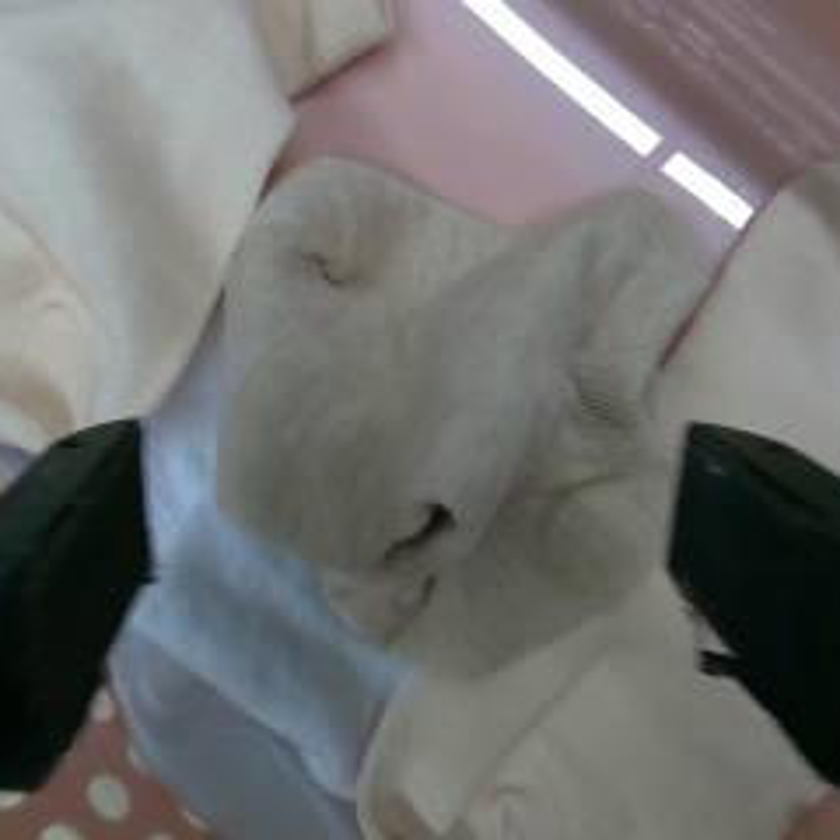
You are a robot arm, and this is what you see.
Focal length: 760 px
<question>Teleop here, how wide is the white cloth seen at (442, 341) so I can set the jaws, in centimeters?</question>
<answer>7.5 cm</answer>
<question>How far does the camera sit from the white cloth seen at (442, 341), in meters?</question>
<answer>0.121 m</answer>
